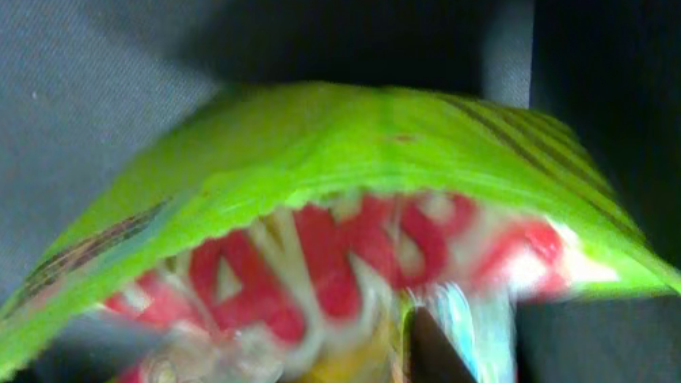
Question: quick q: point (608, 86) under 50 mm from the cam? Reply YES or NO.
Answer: NO

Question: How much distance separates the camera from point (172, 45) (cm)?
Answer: 12.0 cm

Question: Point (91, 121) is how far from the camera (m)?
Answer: 0.128 m

